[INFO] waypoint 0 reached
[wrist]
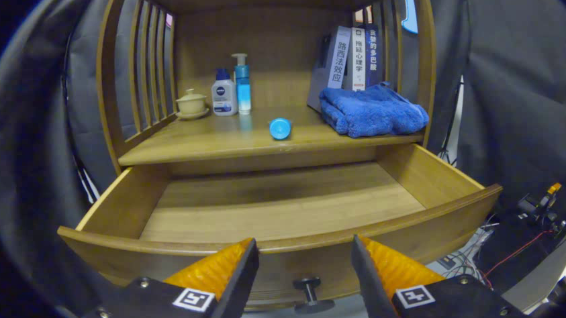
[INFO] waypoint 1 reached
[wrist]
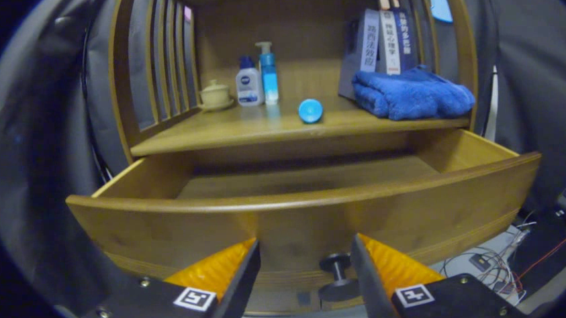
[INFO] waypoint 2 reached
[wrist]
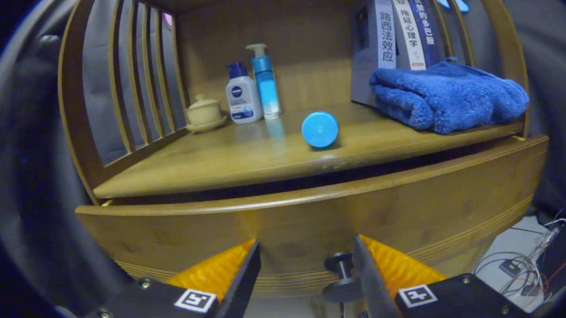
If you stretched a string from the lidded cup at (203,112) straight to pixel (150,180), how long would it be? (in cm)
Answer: Roughly 24 cm.
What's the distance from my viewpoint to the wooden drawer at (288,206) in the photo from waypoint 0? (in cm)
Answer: Roughly 35 cm.
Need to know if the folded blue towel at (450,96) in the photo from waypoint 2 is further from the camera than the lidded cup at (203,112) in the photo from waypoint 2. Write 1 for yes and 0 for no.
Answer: 0
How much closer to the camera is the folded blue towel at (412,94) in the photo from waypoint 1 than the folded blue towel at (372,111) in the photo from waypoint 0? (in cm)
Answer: 7 cm.
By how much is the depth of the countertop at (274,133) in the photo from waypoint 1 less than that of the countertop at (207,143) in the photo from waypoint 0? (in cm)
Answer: 7 cm.
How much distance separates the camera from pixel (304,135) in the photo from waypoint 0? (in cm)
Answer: Roughly 35 cm.
